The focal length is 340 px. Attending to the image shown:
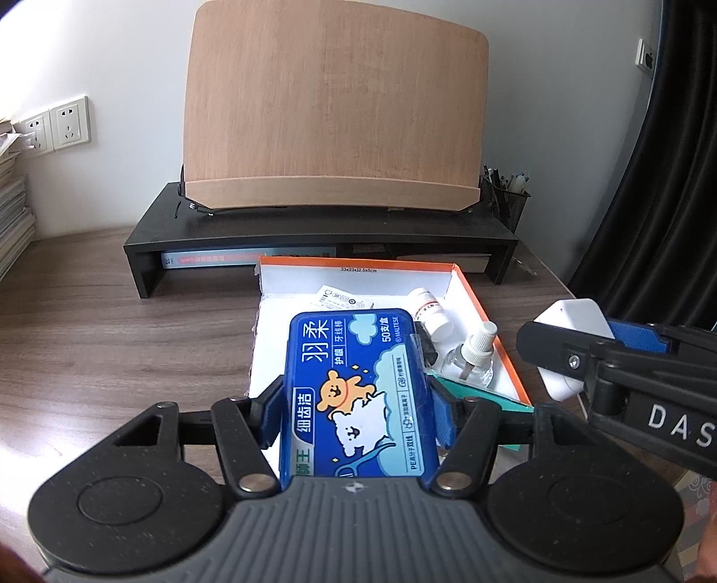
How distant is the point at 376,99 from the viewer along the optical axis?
1.151 ft

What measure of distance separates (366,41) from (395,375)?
1.298 ft

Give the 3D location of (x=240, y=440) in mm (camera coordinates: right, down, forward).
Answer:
(-29, 33, 75)

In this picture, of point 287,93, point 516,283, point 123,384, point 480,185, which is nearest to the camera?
point 123,384

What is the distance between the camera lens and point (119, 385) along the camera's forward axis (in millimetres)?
254

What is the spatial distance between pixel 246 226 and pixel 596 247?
79.4cm

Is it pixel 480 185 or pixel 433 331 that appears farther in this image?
pixel 480 185

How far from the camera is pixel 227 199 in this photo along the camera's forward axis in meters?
0.354

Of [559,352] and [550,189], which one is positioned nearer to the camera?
[559,352]

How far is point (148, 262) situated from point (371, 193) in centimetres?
28.7

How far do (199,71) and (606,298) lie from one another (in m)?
0.942

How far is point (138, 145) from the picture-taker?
0.406 meters

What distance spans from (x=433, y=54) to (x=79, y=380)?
22.00 inches

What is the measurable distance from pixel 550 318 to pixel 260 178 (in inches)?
13.19

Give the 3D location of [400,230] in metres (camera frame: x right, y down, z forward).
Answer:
(0.051, -0.088, 0.376)

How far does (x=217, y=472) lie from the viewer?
21.5cm

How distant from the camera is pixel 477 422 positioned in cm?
8.2

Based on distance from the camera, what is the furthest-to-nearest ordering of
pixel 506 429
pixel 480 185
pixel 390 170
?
pixel 480 185
pixel 390 170
pixel 506 429

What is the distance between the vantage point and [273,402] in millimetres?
110

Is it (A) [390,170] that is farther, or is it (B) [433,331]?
(A) [390,170]

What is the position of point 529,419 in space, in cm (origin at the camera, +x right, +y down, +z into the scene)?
(5.2, 3.4, 8.7)

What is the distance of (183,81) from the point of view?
365mm

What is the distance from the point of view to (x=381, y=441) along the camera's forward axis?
0.109m
